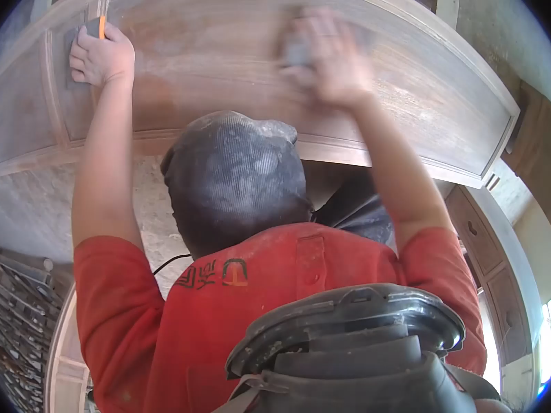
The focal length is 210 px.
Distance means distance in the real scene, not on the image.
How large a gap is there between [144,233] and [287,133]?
0.76 m

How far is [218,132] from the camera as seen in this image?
0.18 m

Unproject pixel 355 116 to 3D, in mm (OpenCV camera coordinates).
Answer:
(121, -136, 285)

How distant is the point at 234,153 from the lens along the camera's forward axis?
186 millimetres

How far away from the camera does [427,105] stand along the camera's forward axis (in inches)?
12.22

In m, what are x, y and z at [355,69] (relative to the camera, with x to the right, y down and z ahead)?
(0.119, -0.202, 0.248)

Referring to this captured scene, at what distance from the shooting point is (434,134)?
360 mm

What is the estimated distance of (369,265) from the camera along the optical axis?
182mm

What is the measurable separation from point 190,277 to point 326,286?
5.01 inches

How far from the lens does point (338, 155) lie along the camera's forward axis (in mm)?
379

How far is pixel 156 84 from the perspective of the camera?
0.824 ft

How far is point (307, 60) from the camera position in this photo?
0.24m

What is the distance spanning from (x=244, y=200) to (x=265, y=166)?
0.04 metres

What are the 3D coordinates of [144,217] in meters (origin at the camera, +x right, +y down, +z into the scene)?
(-0.481, 0.039, 0.671)

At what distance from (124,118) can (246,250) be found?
23.2 cm

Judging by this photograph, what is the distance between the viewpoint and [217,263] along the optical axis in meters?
0.19
